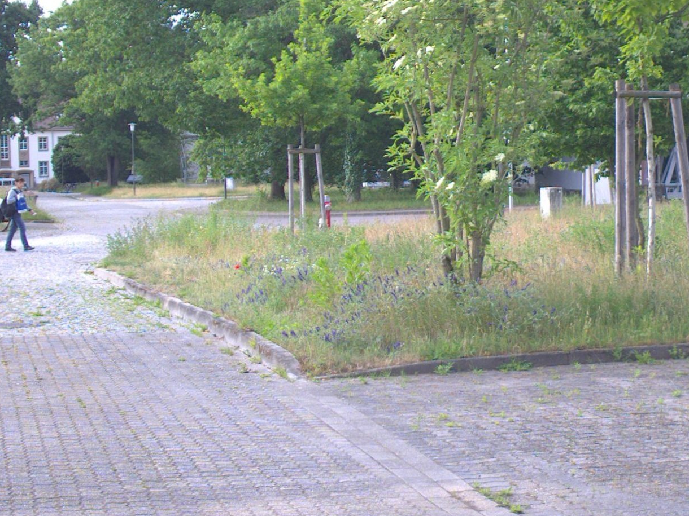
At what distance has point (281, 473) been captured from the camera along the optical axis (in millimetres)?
10706

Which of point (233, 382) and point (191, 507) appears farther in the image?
point (233, 382)

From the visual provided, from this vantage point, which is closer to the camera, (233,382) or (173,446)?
(173,446)

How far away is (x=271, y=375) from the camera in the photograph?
15.4 meters

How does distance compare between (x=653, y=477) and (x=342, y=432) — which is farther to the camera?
(x=342, y=432)

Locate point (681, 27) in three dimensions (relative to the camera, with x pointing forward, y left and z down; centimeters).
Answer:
(2019, -354, -241)

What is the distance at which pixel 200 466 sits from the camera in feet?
36.1

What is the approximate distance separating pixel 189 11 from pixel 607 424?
68149mm

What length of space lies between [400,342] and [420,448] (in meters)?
3.89

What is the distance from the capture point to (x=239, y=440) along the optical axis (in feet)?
39.4

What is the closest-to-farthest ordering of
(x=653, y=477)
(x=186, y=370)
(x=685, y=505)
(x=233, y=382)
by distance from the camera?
(x=685, y=505), (x=653, y=477), (x=233, y=382), (x=186, y=370)

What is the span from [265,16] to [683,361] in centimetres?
6327

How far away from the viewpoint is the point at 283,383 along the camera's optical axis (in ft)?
49.1

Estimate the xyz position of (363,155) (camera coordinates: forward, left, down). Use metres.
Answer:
(75.91, -0.77, -4.01)

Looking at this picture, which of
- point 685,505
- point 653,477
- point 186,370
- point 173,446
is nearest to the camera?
point 685,505

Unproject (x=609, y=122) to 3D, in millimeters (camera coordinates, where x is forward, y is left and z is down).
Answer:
(21079, -2898, -1472)

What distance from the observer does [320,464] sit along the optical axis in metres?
10.9

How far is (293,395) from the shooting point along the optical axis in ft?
46.4

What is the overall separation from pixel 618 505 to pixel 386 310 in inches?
253

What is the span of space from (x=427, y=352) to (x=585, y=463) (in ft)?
14.8

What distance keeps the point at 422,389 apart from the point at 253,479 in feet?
12.5

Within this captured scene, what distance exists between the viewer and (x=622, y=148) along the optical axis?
70.2 ft

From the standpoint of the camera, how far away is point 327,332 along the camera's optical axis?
52.8 ft
